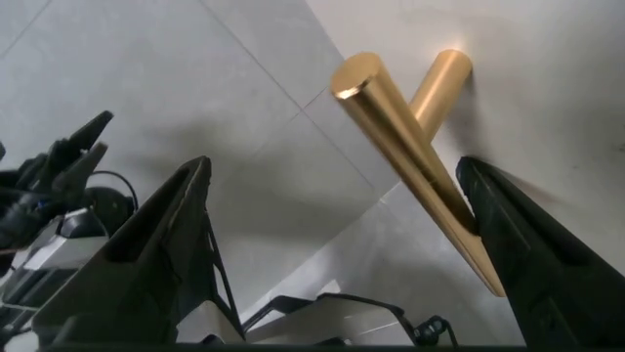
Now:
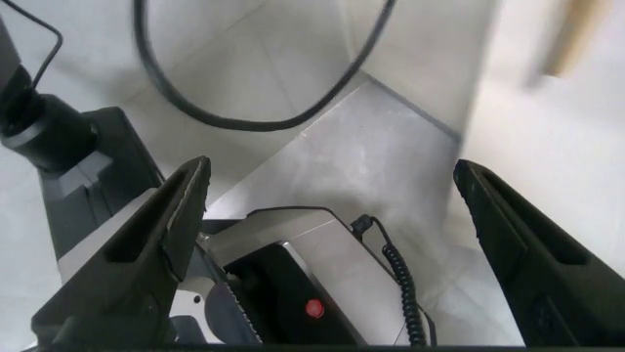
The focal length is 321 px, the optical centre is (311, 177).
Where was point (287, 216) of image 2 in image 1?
[352, 308]
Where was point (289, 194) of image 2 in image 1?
[366, 272]
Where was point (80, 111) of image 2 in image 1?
hidden
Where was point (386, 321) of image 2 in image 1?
out of view
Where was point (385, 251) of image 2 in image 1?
out of view
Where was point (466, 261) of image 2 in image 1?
out of view
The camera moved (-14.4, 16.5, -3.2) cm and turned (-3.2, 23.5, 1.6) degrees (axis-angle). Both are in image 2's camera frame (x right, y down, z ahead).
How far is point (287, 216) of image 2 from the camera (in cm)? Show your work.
In image 1: (352, 308)
Lens distortion: small
Without the rotation = (352, 308) rotated by (3.2, -23.5, -1.6) degrees = (222, 292)
Parallax in y = 292 − 216 = 76 px
Pixels from centre = 292 − 177 = 115 px
Depth = (focal length × move down − pixels from centre × move ahead) ÷ parallax = (321 × 16.5 − 115 × (-3.2)) ÷ 76 = (5296.5 − (-368)) ÷ 76 = 5664.5 ÷ 76 = 74.5 cm
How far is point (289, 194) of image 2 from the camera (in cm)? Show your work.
In image 1: (366, 272)
Lens distortion: small
Without the rotation = (366, 272) rotated by (3.2, -23.5, -1.6) degrees = (235, 254)
Parallax in y = 254 − 194 = 60 px
Pixels from centre = 254 − 177 = 77 px
Depth = (focal length × move down − pixels from centre × move ahead) ÷ parallax = (321 × 16.5 − 77 × (-3.2)) ÷ 60 = (5296.5 − (-246.4)) ÷ 60 = 5542.9 ÷ 60 = 92.4 cm
